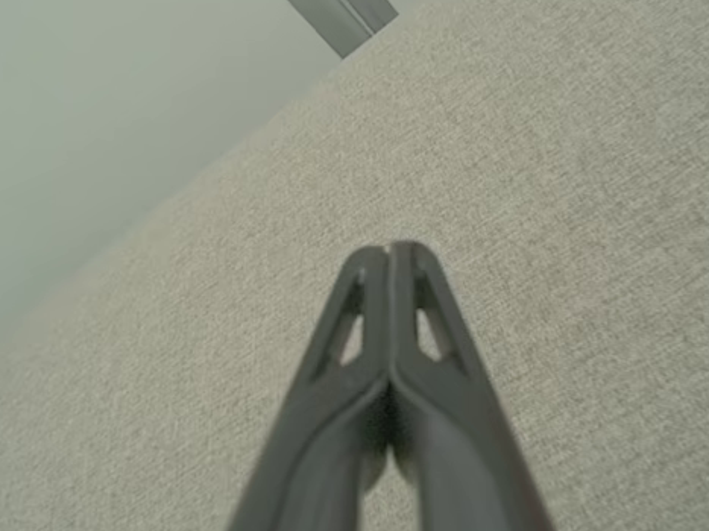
Is distance camera to pixel (570, 32) smaller than 400 millimeters? -> Yes
What distance separates pixel (32, 270) from the camera? Answer in a sentence. -> Seen from the camera, pixel (32, 270) lies at a depth of 885 millimeters.
need distance pixel (474, 480) to pixel (32, 270)
Answer in a sentence. -> Between pixel (474, 480) and pixel (32, 270), the distance is 904 millimeters.
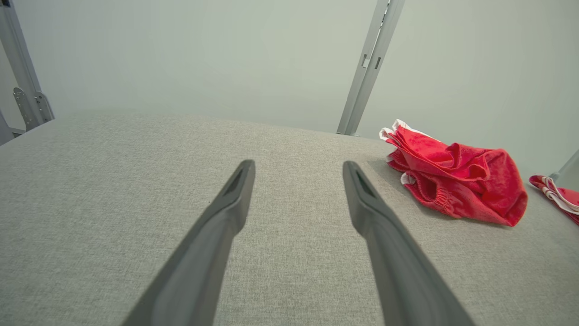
Is distance camera to pixel (195, 106) smaller than 2000 millimeters? -> Yes
What distance separates pixel (231, 203) from the camera? Answer in a sentence. -> Seen from the camera, pixel (231, 203) lies at a depth of 79 millimeters.
need distance pixel (78, 138) to pixel (417, 21)
Answer in a sentence. -> Between pixel (78, 138) and pixel (417, 21), the distance is 821 millimeters.
